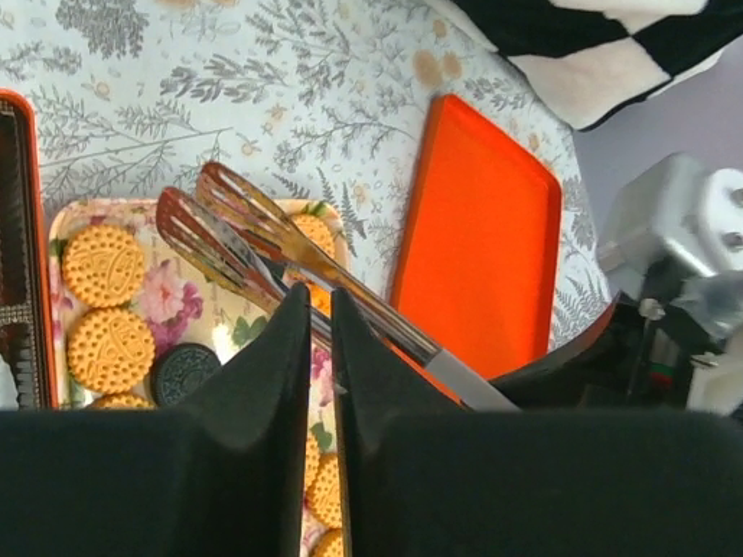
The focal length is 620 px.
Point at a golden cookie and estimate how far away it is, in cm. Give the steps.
Location: (101, 261)
Edge pixels: (62, 266), (143, 266)
Span in the image = 143 - 62 = 81 px
Physical span ≈ 4.5 cm
Distance from the camera = focal length * physical span / span in the image = 620 * 4.5 / 81 = 34.4 cm
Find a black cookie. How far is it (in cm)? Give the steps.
Location: (186, 365)
Edge pixels: (152, 393), (208, 348)
Span in the image = sqrt((208 - 152)^2 + (393 - 348)^2) = 72 px
Physical span ≈ 4.2 cm
Distance from the camera = focal length * physical span / span in the image = 620 * 4.2 / 72 = 36.2 cm
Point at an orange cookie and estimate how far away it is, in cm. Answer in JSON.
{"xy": [322, 500], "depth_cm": 41.8}
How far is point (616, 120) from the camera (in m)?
0.777
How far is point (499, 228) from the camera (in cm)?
62.1
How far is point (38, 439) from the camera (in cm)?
3.2
